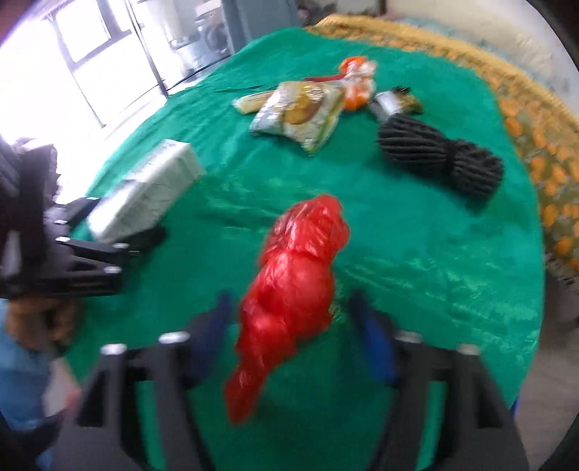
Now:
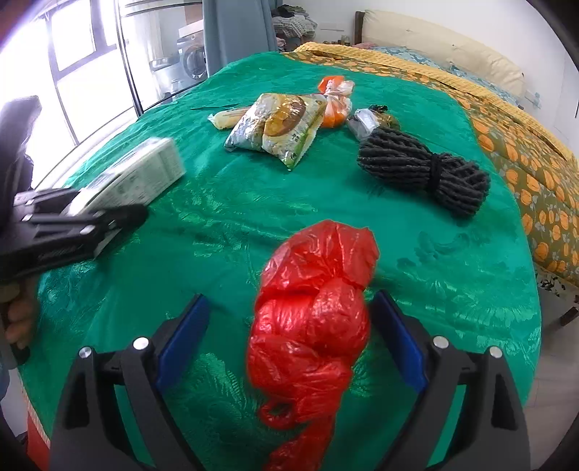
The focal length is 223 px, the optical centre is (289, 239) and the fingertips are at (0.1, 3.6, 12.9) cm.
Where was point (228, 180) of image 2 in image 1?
[253, 167]
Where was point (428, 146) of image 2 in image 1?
[445, 130]
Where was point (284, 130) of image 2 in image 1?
[306, 118]
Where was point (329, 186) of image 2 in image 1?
[348, 171]
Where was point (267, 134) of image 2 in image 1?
[290, 122]
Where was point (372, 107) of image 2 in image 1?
[394, 88]
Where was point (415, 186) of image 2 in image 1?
[431, 167]
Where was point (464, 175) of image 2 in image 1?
[479, 158]
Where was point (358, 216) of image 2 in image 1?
[372, 203]
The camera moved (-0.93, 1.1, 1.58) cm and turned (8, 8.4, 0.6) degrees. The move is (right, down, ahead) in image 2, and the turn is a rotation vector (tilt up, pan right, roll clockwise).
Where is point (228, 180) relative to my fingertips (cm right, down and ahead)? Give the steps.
Same point in image 1: (253, 167)
Lens distortion: too large to triangulate
Depth by eye ≈ 17.8 cm
Right of the camera ≈ -5.1 cm
Down from the camera ≈ -4.9 cm
From the fingertips = (right, down, depth) - fingertips = (-5.1, -4.9, 17.8) - (0.1, 3.6, 12.9) = (-5.2, -8.5, 4.9) cm
Would the fingertips close on that exact spot? no
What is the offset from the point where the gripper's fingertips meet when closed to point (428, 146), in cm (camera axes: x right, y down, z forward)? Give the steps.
Same point in image 1: (445, 130)
Lens distortion: too large to triangulate
Depth by eye ≈ 22.2 cm
Right of the camera ≈ 17.5 cm
Down from the camera ≈ -11.7 cm
From the fingertips = (right, down, depth) - fingertips = (17.5, -11.7, 22.2) - (0.1, 3.6, 12.9) = (17.4, -15.3, 9.3) cm
Would the fingertips close on that exact spot? no
